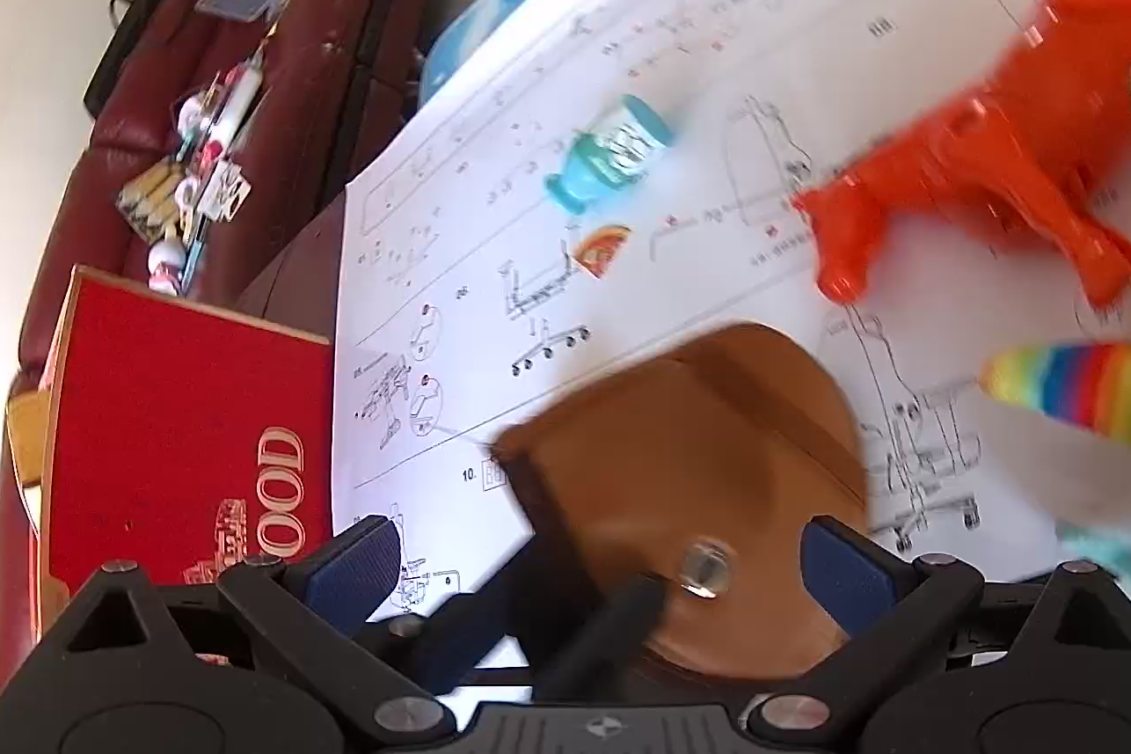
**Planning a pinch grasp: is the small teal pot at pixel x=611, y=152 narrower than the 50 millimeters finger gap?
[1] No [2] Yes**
2

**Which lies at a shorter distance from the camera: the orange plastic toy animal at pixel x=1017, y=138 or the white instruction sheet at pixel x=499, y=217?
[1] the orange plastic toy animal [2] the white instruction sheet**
1

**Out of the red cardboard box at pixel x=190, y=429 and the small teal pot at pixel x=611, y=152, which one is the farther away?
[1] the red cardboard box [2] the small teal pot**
1

